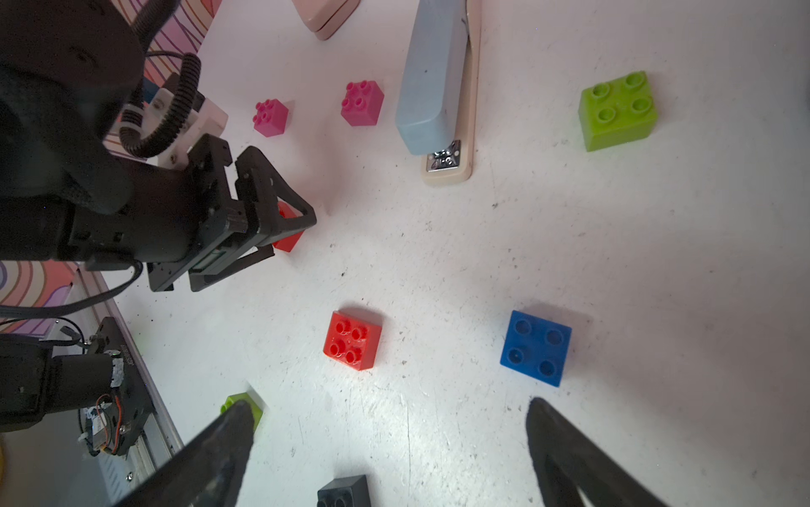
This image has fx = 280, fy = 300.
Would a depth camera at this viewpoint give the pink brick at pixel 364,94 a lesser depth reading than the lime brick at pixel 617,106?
no
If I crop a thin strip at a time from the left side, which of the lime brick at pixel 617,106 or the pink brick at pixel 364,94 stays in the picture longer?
the lime brick
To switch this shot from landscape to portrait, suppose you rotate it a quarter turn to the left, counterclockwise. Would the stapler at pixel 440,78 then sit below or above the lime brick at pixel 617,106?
below
